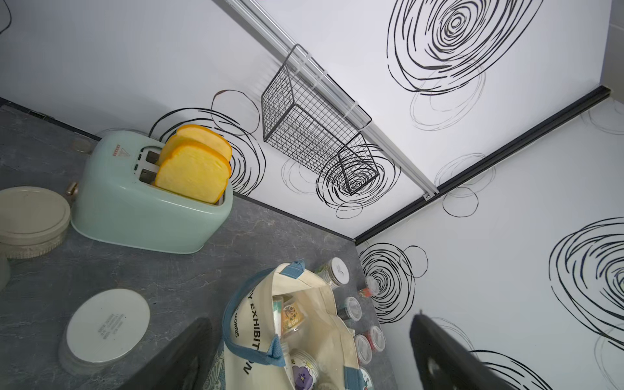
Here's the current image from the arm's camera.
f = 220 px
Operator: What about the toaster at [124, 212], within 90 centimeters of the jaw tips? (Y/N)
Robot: Y
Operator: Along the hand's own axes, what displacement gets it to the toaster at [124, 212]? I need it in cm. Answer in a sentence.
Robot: In the end effector's own frame, reaching the toaster at [124, 212] takes a move of 29.3 centimeters to the left, 8.7 centimeters down and 23.6 centimeters forward.
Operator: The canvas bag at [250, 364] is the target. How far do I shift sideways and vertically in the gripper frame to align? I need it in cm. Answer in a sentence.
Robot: The alignment correction needed for the canvas bag at [250, 364] in the end effector's frame is 9.1 centimeters to the left and 27.7 centimeters down.
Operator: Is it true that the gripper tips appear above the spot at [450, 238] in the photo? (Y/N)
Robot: N.
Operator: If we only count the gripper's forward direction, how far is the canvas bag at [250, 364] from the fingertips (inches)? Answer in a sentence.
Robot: Only counting the approach direction, the canvas bag at [250, 364] is forward of the fingertip plane by 5.0 inches.
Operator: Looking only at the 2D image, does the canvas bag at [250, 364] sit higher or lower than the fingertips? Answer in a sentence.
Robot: In the 2D image, the canvas bag at [250, 364] appears lower than the fingertips.
